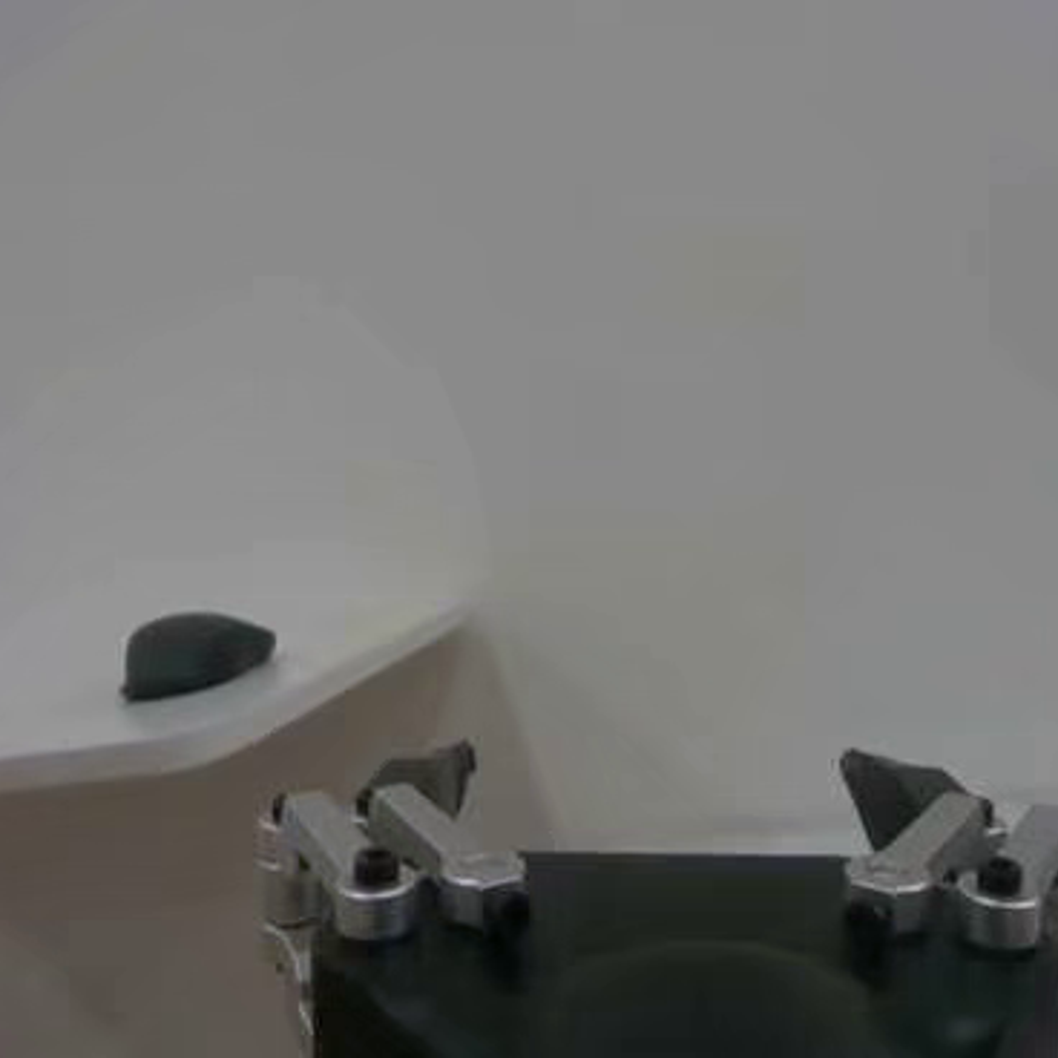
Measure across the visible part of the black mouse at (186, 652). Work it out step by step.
True size ~ 8.1 cm
Opposite edges: (129, 662), (273, 638)
Apparent size = sqrt((273 - 129)**2 + (662 - 638)**2) = 146 px
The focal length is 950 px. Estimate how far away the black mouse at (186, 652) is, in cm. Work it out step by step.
Distance from the camera = focal length * true size / apparent size = 950 * 8.1 / 146 = 52.7 cm
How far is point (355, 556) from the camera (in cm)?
74.0
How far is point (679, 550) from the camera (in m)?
0.703
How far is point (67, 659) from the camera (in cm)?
78.8
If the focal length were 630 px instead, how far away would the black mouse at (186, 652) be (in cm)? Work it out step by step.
Distance from the camera = focal length * true size / apparent size = 630 * 8.1 / 146 = 35.0 cm
